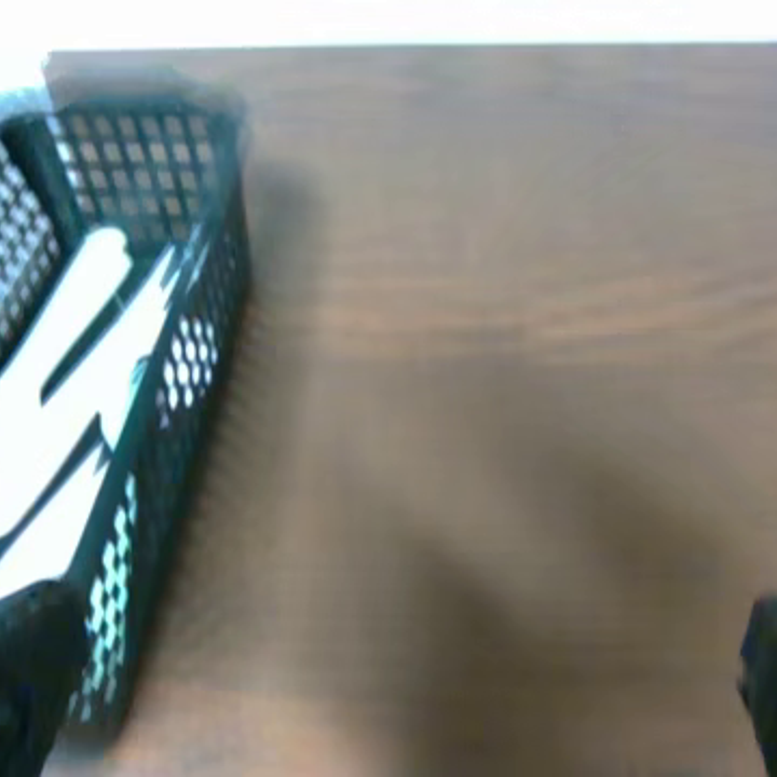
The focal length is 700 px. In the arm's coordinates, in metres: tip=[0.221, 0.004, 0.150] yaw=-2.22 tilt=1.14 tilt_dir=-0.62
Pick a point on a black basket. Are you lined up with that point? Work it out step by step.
Black basket: pixel (115, 160)
Spot straight below the gripper: below the image
Error right in the image ≈ -0.156 m
Error up in the image ≈ 0.277 m
Image right, in the arm's axes = (cos(yaw), sin(yaw)) = (cos(-2.22), sin(-2.22)) = (-0.605, -0.797)
Image up, in the arm's axes = (-sin(yaw), cos(yaw)) = (0.797, -0.605)
Move = error right * image right + error up * image up = -0.156 * (-0.605, -0.797) + 0.277 * (0.797, -0.605) = (0.315, -0.043) m
New position = tip + move = (0.221, 0.004) + (0.315, -0.043) = (0.536, -0.039) m
Distance to move = sqrt(0.315^2 + (-0.043)^2) = 0.318 m
Lined up (within 0.02 m)? 0.318 >= 0.02, so no
